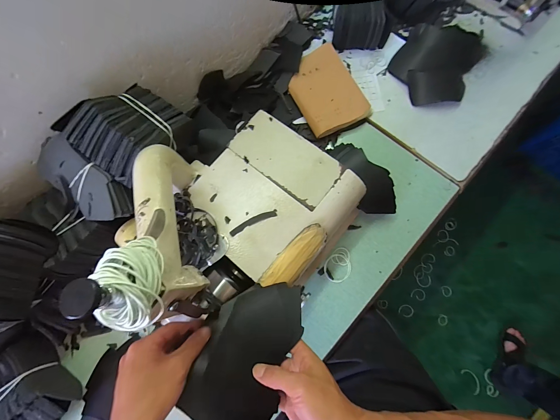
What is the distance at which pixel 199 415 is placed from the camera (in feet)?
0.947

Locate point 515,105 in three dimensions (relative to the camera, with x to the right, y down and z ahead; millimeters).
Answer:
(540, -241, 582)

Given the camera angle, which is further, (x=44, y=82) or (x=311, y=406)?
(x=44, y=82)

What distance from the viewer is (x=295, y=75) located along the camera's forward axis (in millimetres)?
597

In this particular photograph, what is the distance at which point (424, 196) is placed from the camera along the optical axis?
53.1 cm

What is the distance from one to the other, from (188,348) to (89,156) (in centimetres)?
29.6

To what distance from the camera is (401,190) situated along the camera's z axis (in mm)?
533

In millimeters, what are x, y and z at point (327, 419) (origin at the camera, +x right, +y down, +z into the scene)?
(47, 208, 252)

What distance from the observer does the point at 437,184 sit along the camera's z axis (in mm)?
533

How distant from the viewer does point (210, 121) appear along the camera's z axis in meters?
0.516

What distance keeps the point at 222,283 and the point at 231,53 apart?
494 mm

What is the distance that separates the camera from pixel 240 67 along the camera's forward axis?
0.619 metres

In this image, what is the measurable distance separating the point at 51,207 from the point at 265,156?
356mm

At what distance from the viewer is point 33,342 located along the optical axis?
1.495ft

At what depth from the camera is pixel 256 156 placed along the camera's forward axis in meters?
0.412

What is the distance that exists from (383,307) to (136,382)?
1.218 m

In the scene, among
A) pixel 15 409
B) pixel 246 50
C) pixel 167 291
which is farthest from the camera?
pixel 246 50

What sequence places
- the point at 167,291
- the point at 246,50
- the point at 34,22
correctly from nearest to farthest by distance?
the point at 167,291 < the point at 34,22 < the point at 246,50

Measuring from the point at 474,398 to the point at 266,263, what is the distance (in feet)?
4.773

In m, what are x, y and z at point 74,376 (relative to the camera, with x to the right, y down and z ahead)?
(-0.390, 0.315, 0.482)

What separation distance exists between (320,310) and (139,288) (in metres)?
0.367

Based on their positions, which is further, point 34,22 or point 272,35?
point 272,35
